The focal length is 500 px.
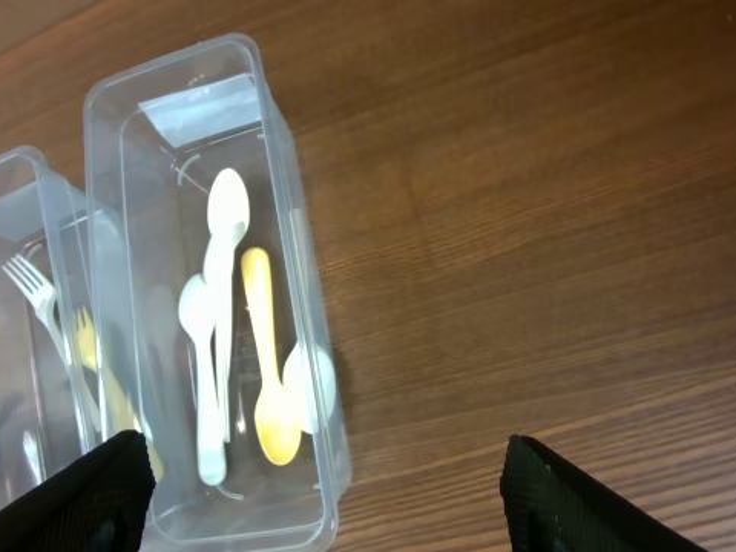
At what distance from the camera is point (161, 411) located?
0.358 m

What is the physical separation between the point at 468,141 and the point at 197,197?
0.227 m

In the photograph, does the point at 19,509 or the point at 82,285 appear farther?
the point at 82,285

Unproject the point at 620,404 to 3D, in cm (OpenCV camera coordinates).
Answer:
(15.9, 8.1, 32.8)

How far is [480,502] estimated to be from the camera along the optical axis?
329 millimetres

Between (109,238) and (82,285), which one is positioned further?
(82,285)

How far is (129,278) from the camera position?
0.349 meters

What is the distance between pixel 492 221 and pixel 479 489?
18.3 centimetres

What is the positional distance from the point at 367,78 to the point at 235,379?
26.5 cm

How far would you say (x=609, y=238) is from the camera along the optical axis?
352 mm

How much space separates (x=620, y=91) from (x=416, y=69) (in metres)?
0.150

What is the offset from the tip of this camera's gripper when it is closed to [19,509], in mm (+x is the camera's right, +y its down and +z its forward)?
(-36, -4, -35)

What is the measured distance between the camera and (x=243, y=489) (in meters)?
0.355

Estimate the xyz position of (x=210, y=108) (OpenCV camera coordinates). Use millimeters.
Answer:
(-123, -131, 378)

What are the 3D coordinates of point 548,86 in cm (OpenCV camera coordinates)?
(13.4, -14.2, 38.3)

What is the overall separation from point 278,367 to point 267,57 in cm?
27.3

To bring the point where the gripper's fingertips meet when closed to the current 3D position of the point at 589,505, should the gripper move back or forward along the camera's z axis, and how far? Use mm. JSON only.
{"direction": "back", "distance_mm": 26}

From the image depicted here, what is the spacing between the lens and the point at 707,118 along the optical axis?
35.8 centimetres

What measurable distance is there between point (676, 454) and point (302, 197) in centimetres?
30.5

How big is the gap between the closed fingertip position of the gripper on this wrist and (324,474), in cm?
20.7

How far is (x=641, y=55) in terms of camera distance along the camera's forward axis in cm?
37.6

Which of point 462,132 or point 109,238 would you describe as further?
point 462,132

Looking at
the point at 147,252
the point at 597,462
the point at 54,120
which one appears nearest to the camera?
the point at 597,462

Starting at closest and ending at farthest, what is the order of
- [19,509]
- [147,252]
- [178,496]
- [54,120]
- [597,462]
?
[19,509] < [597,462] < [178,496] < [147,252] < [54,120]

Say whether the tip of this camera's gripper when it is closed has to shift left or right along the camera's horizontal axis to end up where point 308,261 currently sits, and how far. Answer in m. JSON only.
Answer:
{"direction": "left", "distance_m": 0.037}

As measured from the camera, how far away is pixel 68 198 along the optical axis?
0.366 metres

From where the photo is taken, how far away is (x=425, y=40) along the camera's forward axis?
41.0 centimetres
